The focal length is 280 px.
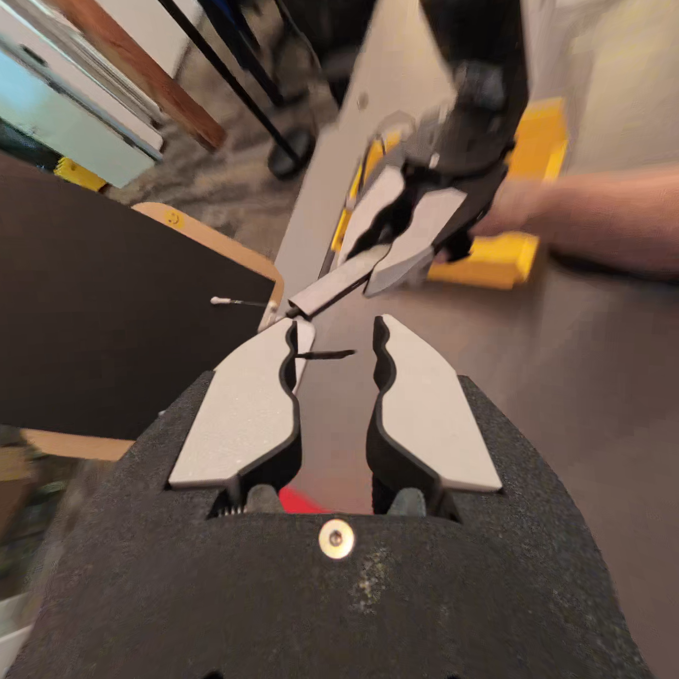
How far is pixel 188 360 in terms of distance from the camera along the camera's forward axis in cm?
41.1

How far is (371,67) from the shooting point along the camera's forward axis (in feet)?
2.519

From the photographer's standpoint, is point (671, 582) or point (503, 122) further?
point (671, 582)

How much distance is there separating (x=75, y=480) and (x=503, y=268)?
3312 millimetres

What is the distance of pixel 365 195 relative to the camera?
8.87 inches

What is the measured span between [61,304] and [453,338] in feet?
1.718

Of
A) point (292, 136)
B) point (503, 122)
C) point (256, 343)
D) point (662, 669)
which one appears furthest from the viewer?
point (292, 136)

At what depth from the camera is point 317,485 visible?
0.488 m

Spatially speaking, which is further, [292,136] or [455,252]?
[292,136]

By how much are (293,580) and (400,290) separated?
1.652 feet

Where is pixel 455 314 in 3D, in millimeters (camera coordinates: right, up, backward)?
(186, 41, -456)

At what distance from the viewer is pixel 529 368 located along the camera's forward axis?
387 millimetres

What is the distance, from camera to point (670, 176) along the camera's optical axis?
260 millimetres

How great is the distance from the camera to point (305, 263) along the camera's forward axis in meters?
0.660

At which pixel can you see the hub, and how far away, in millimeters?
(331,284), 197 millimeters

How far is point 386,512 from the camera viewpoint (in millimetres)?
423

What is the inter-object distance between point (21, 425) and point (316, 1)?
4.748ft

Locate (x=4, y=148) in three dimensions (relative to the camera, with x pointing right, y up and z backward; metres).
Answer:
(-4.525, 2.589, -3.851)
